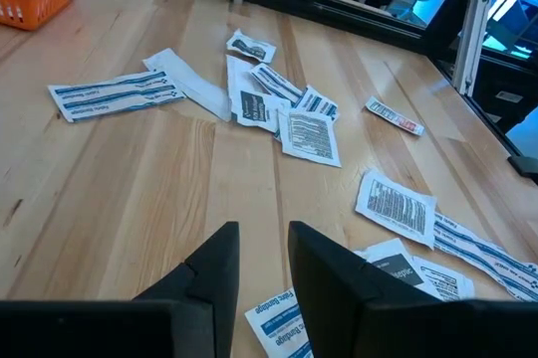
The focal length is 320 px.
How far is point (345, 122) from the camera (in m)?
0.292
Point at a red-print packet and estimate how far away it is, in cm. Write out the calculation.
Position in the image: (377, 107)
Edge pixels: (368, 101), (422, 134)
Size in the image = √((422 - 368)² + (134 - 101)²) = 63 px
Actual size ≈ 6.0 cm
Distance from the camera = focal length × actual size / size in the image = 320 × 6.0 / 63 = 30.5 cm
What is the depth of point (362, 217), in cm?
21.4
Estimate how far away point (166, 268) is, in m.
0.155
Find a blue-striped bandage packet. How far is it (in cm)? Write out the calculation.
Position in the image: (137, 90)
Edge pixels: (56, 104), (177, 87)
Size in the image = √((177 - 56)² + (104 - 87)²) = 122 px
Actual size ≈ 8.7 cm
Distance from the camera = focal length × actual size / size in the image = 320 × 8.7 / 122 = 22.8 cm
